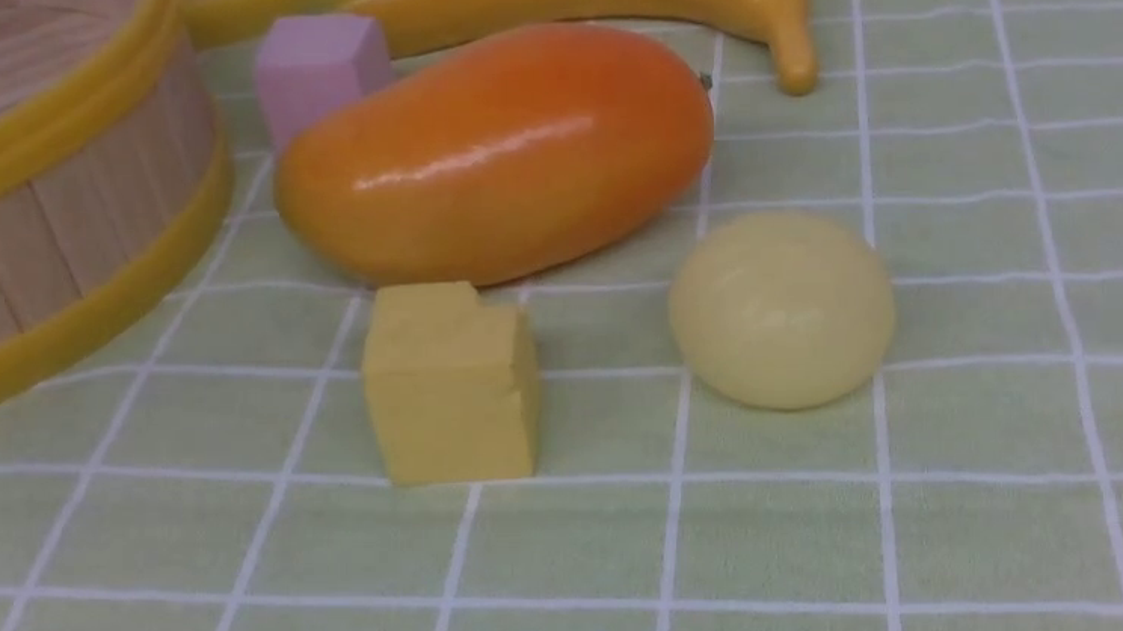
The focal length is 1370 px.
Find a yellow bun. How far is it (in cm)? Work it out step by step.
Position in the image: (782, 310)
Endpoints: (669, 310), (895, 310)
Apparent size = 895 − 669 = 226 px
Physical size ≈ 5.4 cm
Depth = focal length × physical size ÷ apparent size = 1370 × 5.4 ÷ 226 = 32.7 cm
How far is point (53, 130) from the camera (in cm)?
35.3
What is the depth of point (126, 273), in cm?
38.7
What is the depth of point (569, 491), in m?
0.324
